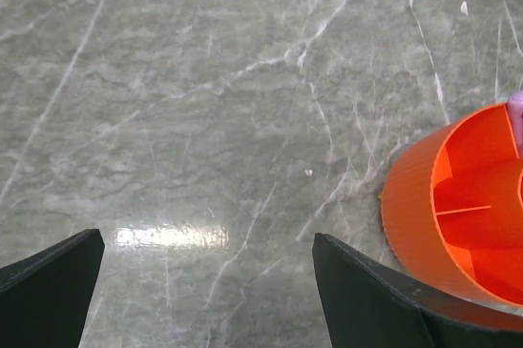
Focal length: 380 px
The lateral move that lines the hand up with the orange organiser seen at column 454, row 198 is 19.2 cm to the right.
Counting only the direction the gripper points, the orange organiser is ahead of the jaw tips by 10.8 cm.
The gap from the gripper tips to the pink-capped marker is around 25.4 cm.
